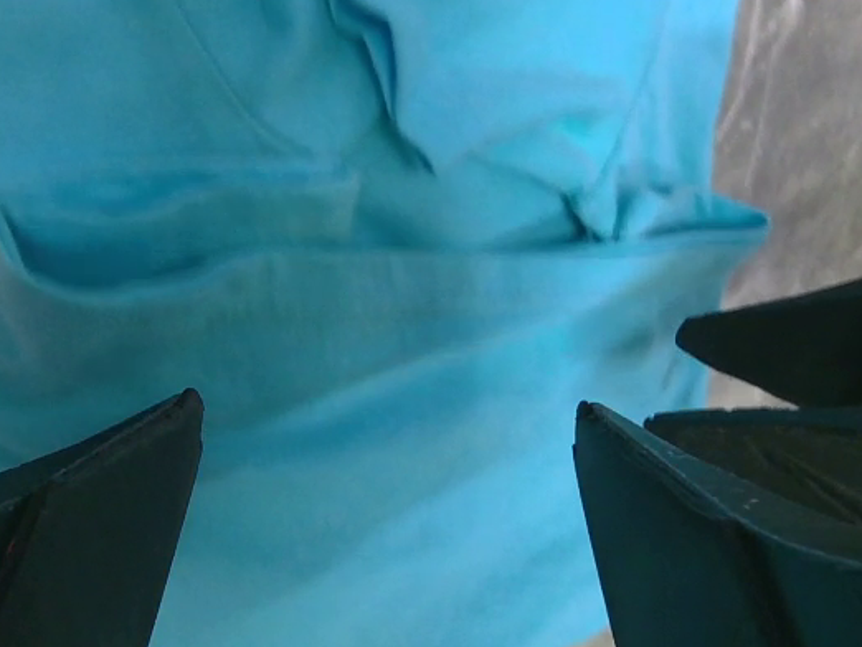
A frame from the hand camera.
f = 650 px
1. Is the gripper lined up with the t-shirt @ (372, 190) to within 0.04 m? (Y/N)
Y
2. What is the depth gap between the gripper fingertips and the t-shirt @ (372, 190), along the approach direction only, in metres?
about 0.059 m
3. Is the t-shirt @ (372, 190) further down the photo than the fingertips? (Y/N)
N
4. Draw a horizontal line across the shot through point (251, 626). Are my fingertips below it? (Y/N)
N
